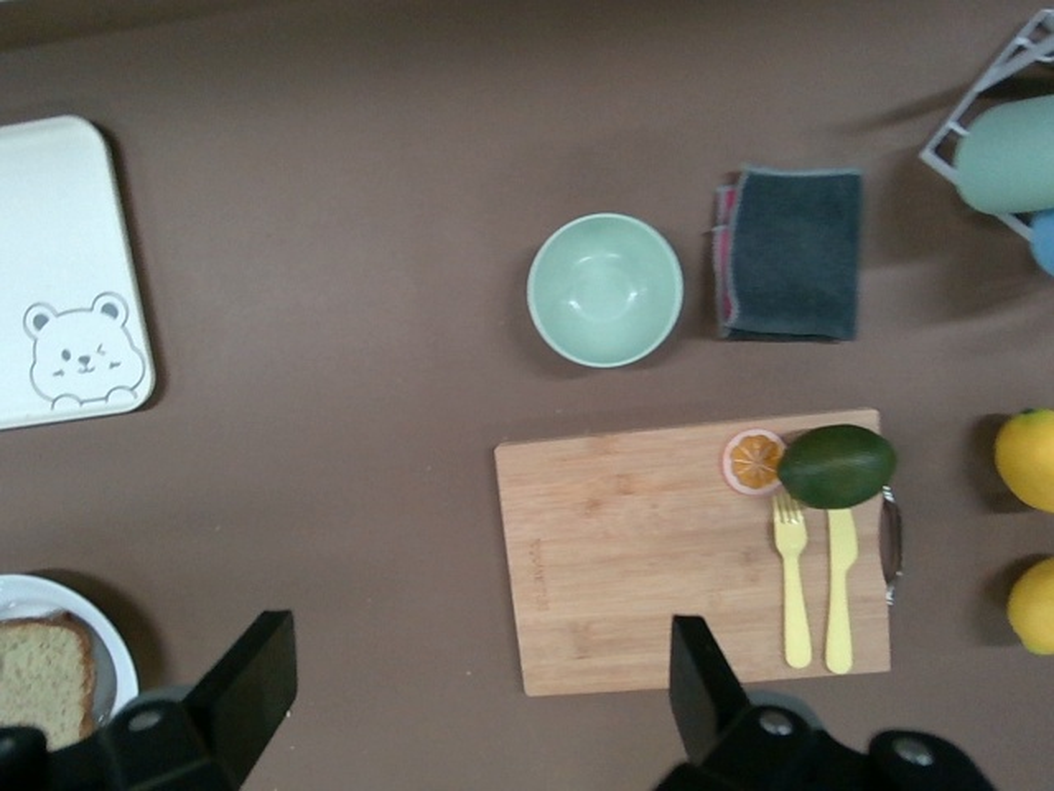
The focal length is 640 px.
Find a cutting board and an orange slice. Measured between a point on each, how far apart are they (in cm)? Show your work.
Cutting board: at (631, 534), depth: about 56.7 cm
Orange slice: at (751, 454), depth: about 54.4 cm
Gap in the image plane: about 12.4 cm
Depth gap = 56.7 - 54.4 = 2.3 cm
Distance = sqrt(gap in the image plane^2 + depth gap^2) = sqrt(12.4^2 + 2.3^2) = 12.6 cm
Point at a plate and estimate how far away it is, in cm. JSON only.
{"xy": [27, 597], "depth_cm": 61.2}
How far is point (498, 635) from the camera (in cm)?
60.0
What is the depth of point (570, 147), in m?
0.55
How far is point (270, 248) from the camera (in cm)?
57.8
